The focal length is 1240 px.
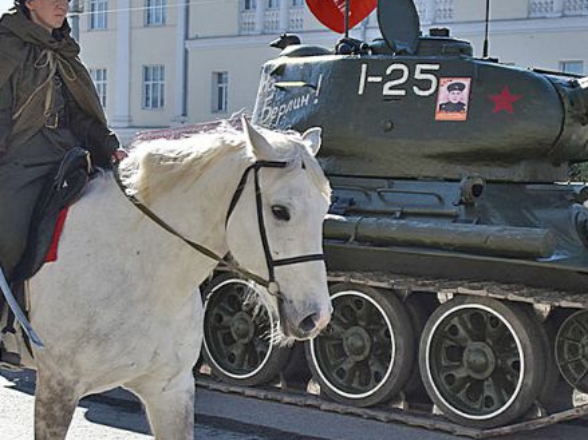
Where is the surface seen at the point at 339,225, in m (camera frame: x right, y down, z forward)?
(0.34, 0.04, 9.25)

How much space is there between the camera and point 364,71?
1003 cm

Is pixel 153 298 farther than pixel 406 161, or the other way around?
pixel 406 161

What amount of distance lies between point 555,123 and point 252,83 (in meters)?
35.1

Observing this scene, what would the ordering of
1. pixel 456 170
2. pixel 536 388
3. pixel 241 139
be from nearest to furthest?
pixel 241 139
pixel 536 388
pixel 456 170

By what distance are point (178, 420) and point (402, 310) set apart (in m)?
4.12

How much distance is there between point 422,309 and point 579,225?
4.40 ft

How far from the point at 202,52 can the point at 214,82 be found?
1.13 m

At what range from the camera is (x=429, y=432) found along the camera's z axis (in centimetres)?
835

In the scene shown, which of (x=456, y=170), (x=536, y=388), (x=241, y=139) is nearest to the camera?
(x=241, y=139)

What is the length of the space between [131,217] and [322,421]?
12.9 feet

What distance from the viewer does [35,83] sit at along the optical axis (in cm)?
534

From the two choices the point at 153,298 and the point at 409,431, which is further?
the point at 409,431

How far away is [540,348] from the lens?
26.8ft

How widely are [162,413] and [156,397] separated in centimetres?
7

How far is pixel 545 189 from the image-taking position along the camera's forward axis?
912cm

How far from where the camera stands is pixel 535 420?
794 cm

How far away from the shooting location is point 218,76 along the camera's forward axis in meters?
45.0

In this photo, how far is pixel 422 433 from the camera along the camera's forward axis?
830 cm

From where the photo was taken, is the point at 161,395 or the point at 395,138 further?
the point at 395,138

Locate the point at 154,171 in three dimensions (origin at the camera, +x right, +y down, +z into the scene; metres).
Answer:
(-0.55, -0.19, 4.94)

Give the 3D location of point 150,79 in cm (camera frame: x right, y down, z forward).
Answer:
(-539, -530, 4763)

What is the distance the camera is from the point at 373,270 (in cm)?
910
